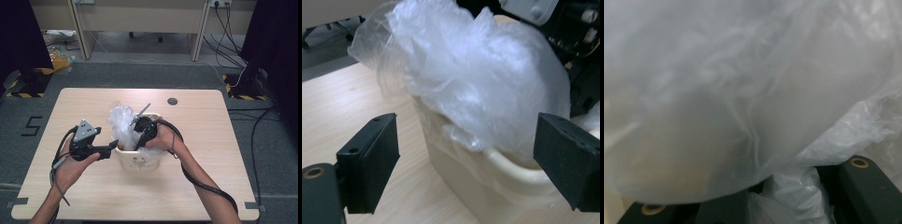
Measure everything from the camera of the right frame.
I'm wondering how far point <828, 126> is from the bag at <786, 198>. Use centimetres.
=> 3.0
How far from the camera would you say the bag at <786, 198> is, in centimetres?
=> 7.1
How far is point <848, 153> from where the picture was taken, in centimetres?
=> 7.5
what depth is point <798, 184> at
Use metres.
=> 0.071
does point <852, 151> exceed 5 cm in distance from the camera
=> yes
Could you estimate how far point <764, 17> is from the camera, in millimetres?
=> 89
